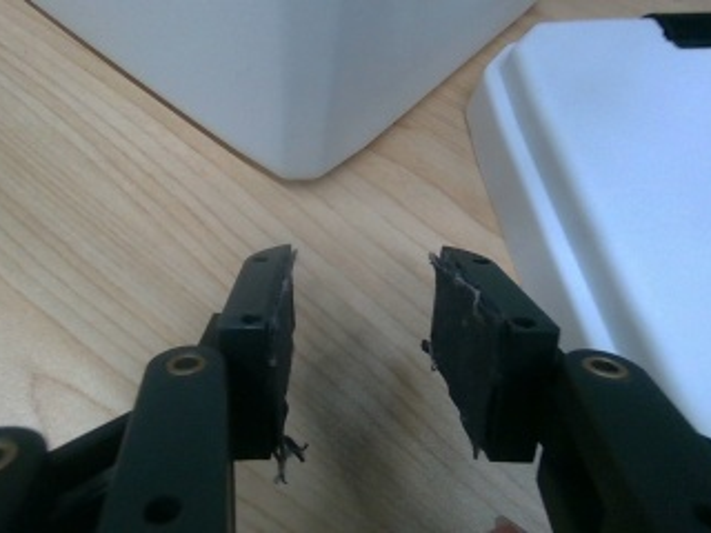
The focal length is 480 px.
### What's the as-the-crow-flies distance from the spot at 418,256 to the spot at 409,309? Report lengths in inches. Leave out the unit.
0.7

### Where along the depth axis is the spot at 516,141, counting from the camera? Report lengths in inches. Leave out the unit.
5.5

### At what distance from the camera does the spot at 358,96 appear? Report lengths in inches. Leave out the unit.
4.9

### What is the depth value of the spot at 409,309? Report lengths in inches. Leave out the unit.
5.1

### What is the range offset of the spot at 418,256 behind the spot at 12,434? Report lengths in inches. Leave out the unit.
3.3

